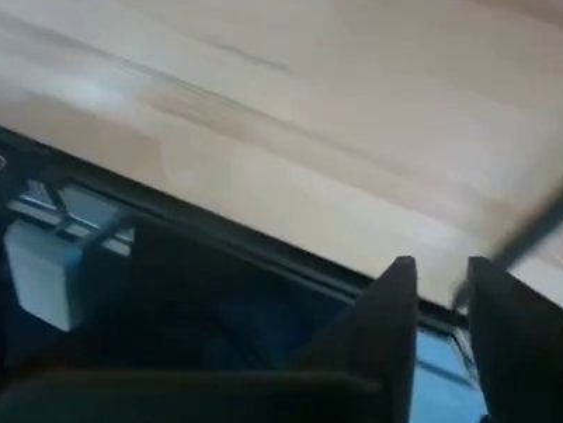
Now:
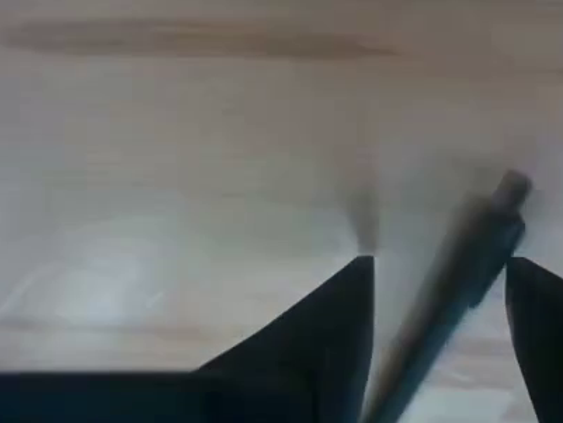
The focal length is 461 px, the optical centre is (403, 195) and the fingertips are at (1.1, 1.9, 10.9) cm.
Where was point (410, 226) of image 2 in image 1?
out of view
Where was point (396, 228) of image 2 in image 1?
[560, 136]
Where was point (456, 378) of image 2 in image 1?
[557, 259]
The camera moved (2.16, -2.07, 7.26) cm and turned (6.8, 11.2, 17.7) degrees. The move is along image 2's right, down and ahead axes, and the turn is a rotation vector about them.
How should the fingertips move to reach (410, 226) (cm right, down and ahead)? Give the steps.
In image 1: out of view, so can't triangulate
Depth ≈ 10.8 cm
Right of the camera = (x - centre x) * depth / focal length = (410 - 403) * 10.8 / 461 = 0.2 cm
Down from the camera = (y - centre y) * depth / focal length = (226 - 195) * 10.8 / 461 = 0.7 cm
Offset = (right, down, depth) - fingertips = (0.2, 0.7, 10.8) - (1.1, 1.9, 10.9) = (-0.9, -1.2, -0.1) cm
Would the fingertips close on that exact spot? maybe
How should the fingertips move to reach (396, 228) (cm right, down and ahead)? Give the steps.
In image 1: (560, 136)
Lens distortion: small
With the camera's turn undone = (560, 136) rotated by (-6.8, -11.2, -17.7) degrees = (449, 163)
Parallax in y = 163 - 228 = -65 px
Pixels from centre = 163 - 195 = -32 px
Depth = (focal length * move down - pixels from centre * move ahead) / parallax = (461 * (-2.07) - (-32) * 7.26) / (-65) = (-954.27 - (-232.32)) / (-65) = -721.95 / (-65) = 11.1 cm
Right of the camera = (x - centre x) * depth / focal length = (396 - 403) * 11.1 / 461 = -0.2 cm
Down from the camera = (y - centre y) * depth / focal length = (228 - 195) * 11.1 / 461 = 0.8 cm
Offset = (right, down, depth) - fingertips = (-0.2, 0.8, 11.1) - (1.1, 1.9, 10.9) = (-1.3, -1.1, 0.2) cm
Would the fingertips close on that exact spot? maybe
